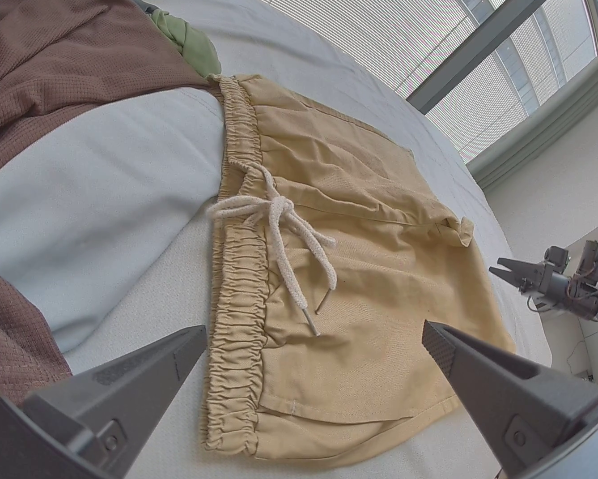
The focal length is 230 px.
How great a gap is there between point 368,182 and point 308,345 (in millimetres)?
224

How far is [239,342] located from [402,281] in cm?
17.8

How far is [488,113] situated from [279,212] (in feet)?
6.100

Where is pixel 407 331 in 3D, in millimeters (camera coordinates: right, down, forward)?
(110, 96, 218)

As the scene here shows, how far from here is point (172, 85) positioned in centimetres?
15.3

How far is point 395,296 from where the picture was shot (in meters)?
0.221

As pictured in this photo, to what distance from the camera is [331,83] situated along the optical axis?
1.454 feet

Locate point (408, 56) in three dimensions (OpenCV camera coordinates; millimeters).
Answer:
(600, -995, 951)

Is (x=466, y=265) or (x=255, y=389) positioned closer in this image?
(x=255, y=389)

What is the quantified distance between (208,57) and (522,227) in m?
2.002

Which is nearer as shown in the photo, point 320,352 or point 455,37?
point 320,352

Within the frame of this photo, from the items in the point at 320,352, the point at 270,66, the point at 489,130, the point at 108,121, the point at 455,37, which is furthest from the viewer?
the point at 489,130

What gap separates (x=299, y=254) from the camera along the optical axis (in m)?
0.170

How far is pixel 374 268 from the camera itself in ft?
0.703

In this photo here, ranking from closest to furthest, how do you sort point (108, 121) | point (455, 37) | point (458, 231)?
point (108, 121)
point (458, 231)
point (455, 37)

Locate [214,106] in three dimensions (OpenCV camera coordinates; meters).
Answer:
(-0.075, -0.114, 0.177)

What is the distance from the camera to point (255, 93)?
0.200 m

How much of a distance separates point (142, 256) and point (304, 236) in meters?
0.110

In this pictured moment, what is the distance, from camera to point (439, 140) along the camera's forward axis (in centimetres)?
96.9

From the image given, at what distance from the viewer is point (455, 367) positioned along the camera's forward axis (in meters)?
0.068

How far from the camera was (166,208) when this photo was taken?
135 millimetres

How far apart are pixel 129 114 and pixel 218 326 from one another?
142mm

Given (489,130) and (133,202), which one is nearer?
(133,202)
